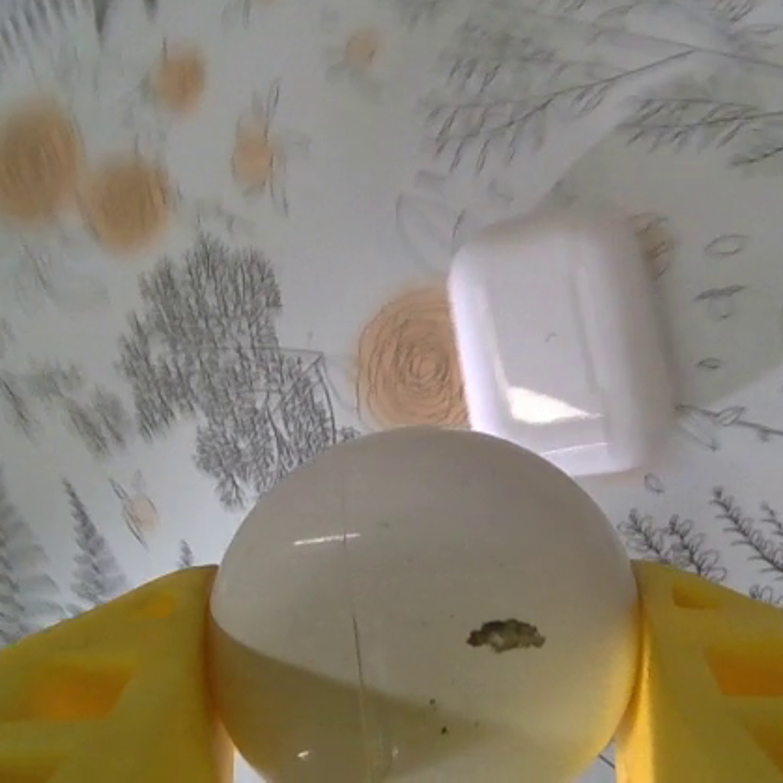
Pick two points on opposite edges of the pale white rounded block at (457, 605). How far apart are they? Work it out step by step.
Actual span ≈ 4.7 cm
Edge pixels: (212, 605), (636, 605)
Span in pixels = 636 - 212 = 424 px
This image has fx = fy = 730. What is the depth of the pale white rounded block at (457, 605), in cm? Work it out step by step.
Distance from the camera = focal length · actual span / span in pixels = 730 · 4.7 / 424 = 8.1 cm
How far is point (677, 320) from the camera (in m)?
0.17
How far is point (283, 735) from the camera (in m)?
0.07
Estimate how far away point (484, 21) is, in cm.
19.0
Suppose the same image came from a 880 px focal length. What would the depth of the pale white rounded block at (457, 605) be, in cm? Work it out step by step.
Distance from the camera = focal length · actual span / span in pixels = 880 · 4.7 / 424 = 9.8 cm
